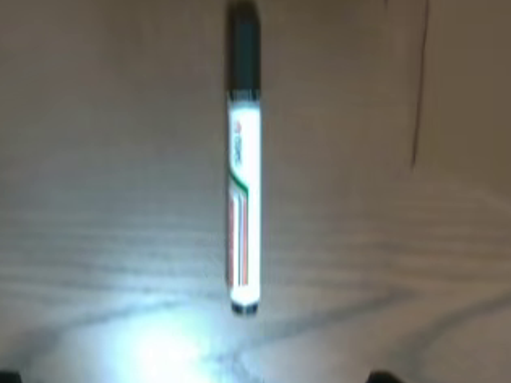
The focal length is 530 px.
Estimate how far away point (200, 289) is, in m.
0.262
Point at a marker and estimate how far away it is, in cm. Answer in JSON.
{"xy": [244, 25], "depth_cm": 22.6}
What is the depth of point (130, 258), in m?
0.255
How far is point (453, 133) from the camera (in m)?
0.215
